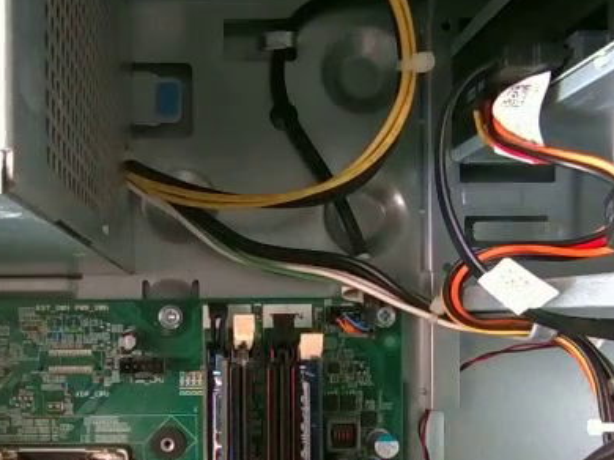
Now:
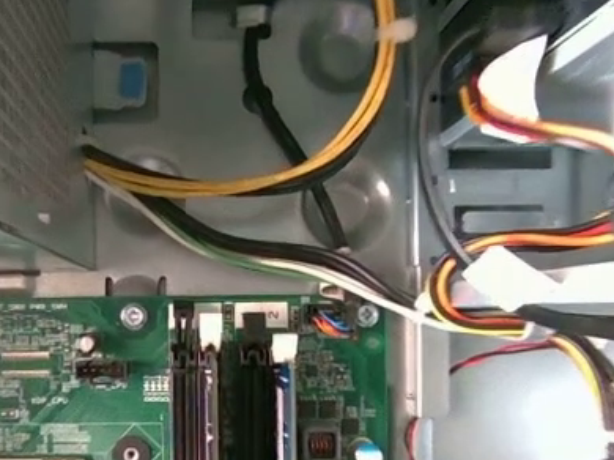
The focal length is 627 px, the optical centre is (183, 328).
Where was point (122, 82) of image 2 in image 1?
[158, 100]
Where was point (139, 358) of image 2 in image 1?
[175, 355]
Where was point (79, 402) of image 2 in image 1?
[120, 395]
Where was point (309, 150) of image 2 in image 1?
[334, 167]
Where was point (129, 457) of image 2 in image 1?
[166, 446]
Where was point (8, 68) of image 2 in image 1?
[86, 102]
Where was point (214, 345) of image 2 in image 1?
[247, 344]
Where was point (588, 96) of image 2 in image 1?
[590, 120]
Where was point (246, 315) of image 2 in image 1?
[275, 316]
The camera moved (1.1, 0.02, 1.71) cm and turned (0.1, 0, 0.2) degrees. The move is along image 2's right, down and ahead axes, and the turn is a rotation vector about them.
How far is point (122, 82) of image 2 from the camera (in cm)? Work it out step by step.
Same point in image 1: (158, 100)
Lens distortion: small
Corrected for the turn = (158, 100) rotated by (-0.1, 0, -0.2) degrees = (157, 101)
Shift in x = 157 - 122 = 35 px
Pixels from centre = 157 - 183 = -26 px
Depth = (focal length × move right - pixels from centre × move ahead) / shift = (627 × 1.1 - (-26) × 1.71) / 35 = (689.7 - (-44.46)) / 35 = 734.16 / 35 = 21.0 cm
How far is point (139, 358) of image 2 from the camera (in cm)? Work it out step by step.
Same point in image 1: (175, 355)
Lens distortion: small
Corrected for the turn = (175, 355) rotated by (-0.1, 0, -0.2) degrees = (175, 356)
Shift in x = 175 - 139 = 36 px
Pixels from centre = 175 - 183 = -8 px
Depth = (focal length × move right - pixels from centre × move ahead) / shift = (627 × 1.1 - (-8) × 1.71) / 36 = (689.7 - (-13.68)) / 36 = 703.38 / 36 = 19.5 cm
